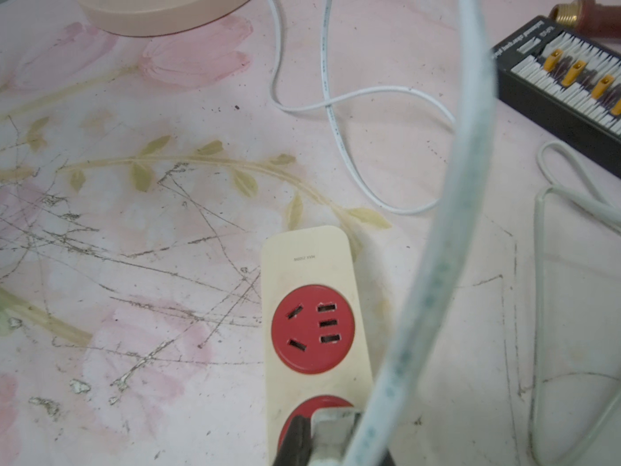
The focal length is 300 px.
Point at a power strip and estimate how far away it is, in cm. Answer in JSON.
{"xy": [307, 262], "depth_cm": 14.7}
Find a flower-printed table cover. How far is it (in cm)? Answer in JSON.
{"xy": [109, 164], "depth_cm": 22.4}
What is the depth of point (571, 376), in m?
0.143
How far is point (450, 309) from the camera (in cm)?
16.0
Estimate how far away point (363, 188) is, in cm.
19.6
